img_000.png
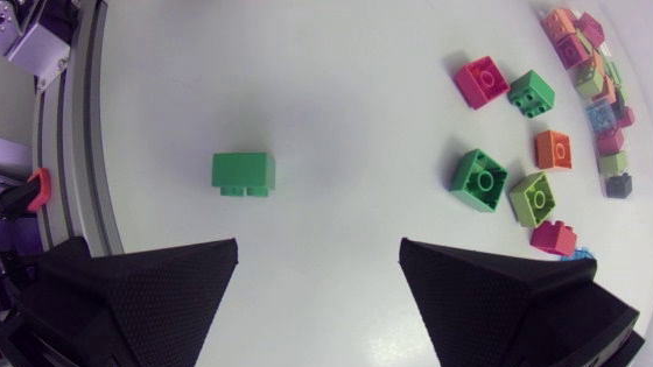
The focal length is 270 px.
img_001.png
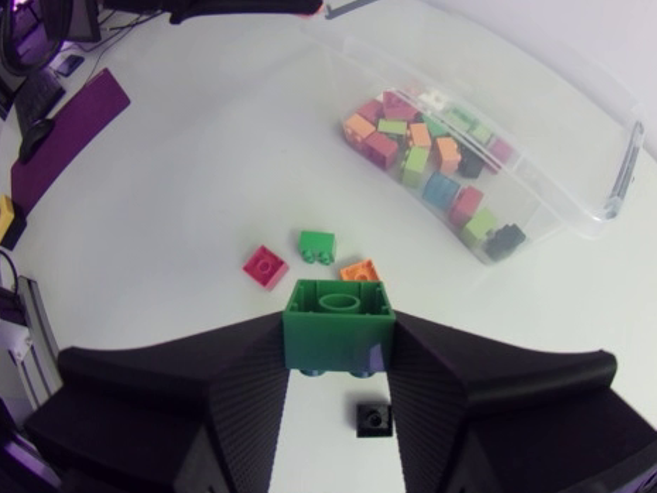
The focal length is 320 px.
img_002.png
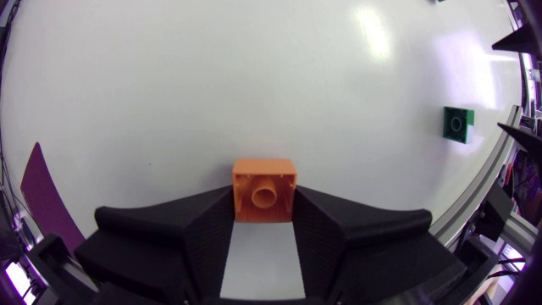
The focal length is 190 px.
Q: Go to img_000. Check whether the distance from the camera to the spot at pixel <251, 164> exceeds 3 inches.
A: yes
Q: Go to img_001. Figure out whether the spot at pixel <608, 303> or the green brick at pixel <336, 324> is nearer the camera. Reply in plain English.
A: That's the green brick at pixel <336, 324>.
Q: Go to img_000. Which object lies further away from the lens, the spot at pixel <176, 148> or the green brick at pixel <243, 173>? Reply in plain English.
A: Farther: the spot at pixel <176, 148>
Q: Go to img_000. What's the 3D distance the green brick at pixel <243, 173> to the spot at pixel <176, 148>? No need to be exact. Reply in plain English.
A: About 3 inches.
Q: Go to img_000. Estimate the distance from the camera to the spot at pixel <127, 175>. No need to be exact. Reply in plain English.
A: It's roughly 7 inches from the lens.
